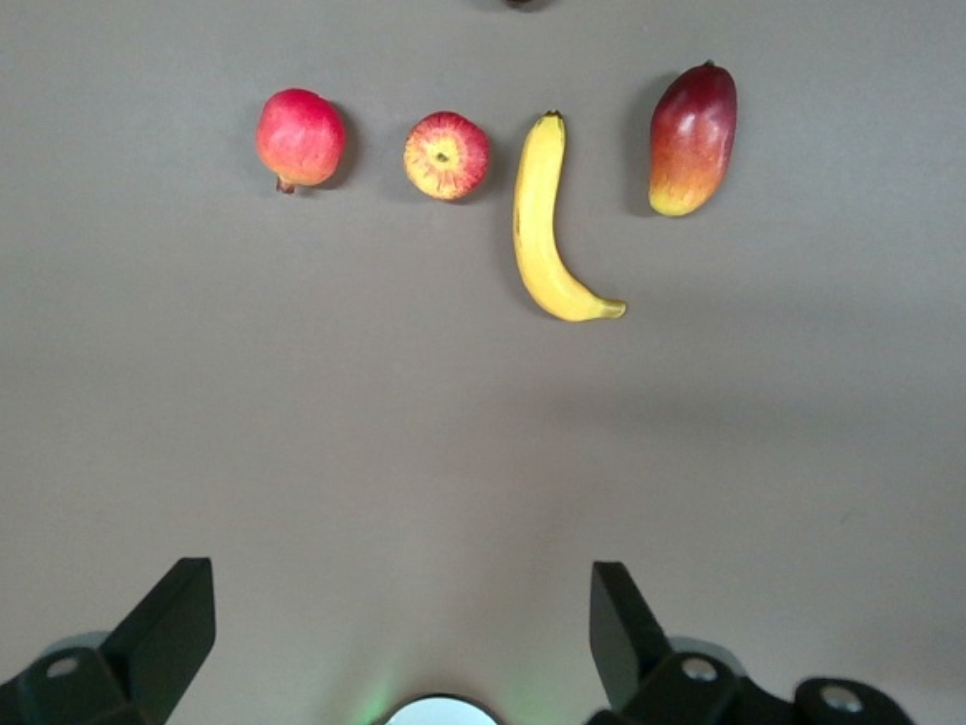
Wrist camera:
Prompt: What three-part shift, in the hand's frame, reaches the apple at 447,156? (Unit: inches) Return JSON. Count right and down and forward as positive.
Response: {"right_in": 0.6, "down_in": -7.5, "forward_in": 15.0}

